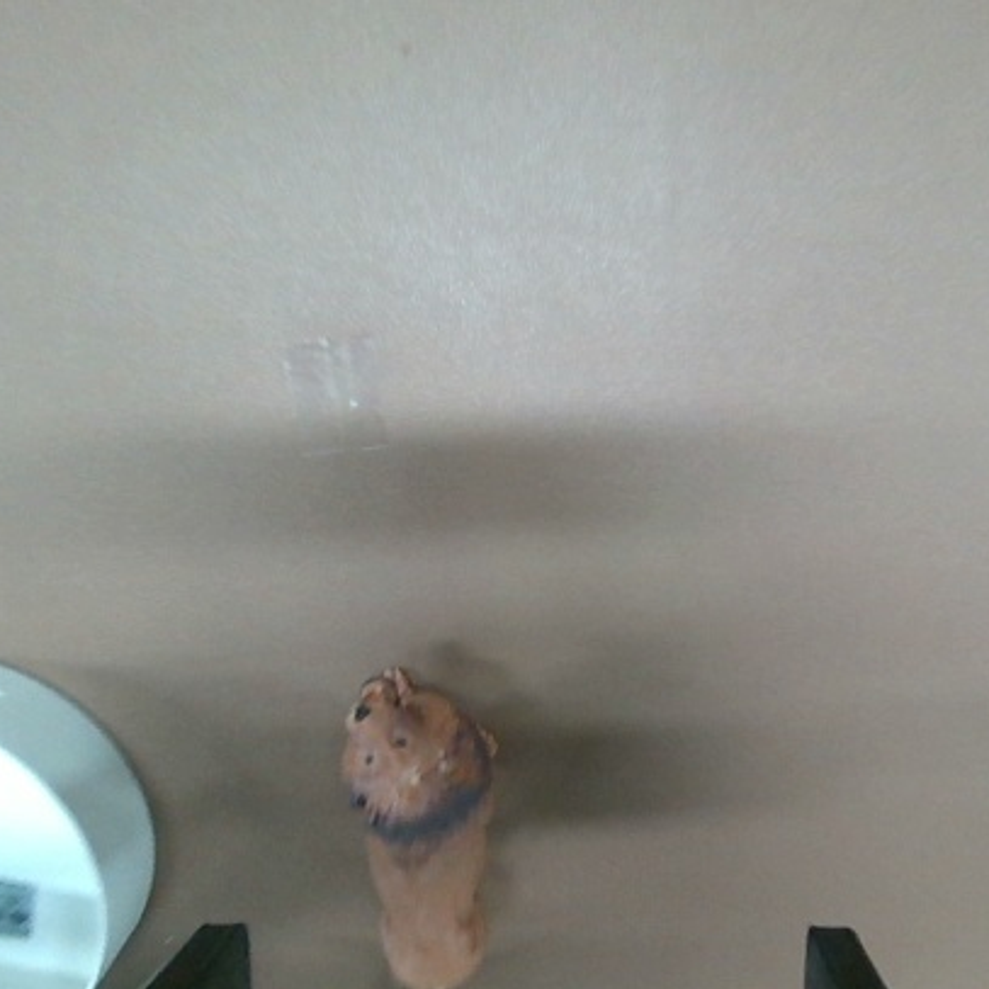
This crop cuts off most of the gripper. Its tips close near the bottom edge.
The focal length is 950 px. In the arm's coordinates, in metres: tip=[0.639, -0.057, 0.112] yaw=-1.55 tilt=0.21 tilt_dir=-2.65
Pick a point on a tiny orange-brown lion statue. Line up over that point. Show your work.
Tiny orange-brown lion statue: at (419, 832)
Spot straight below the gripper: (516, 700)
Error right in the image ≈ -0.023 m
Error up in the image ≈ -0.004 m
Image right, in the arm's axes = (cos(yaw), sin(yaw)) = (cos(-1.55), sin(-1.55)) = (0.021, -1.000)
Image up, in the arm's axes = (-sin(yaw), cos(yaw)) = (1.000, 0.021)
Move = error right · image right + error up · image up = -0.023 · (0.021, -1.000) + (-0.004) · (1.000, 0.021) = (-0.004, 0.023) m
Goal = tip + move = (0.639, -0.057) + (-0.004, 0.023) = (0.635, -0.034) m
Distance to move = √((-0.004)² + 0.023²) = 0.023 m
Lined up already (within 0.02 m)? 0.023 ≥ 0.02, so no
